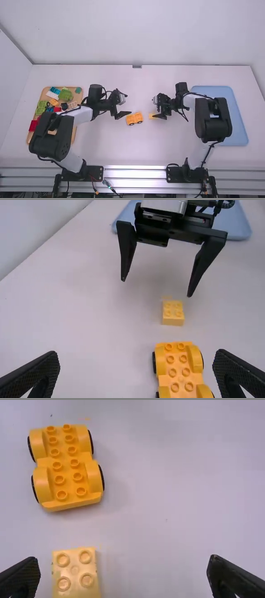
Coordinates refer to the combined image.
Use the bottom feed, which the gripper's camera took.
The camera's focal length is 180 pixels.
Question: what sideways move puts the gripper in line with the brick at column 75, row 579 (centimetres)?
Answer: left 3.4

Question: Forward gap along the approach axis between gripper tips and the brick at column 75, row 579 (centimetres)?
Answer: 1.7

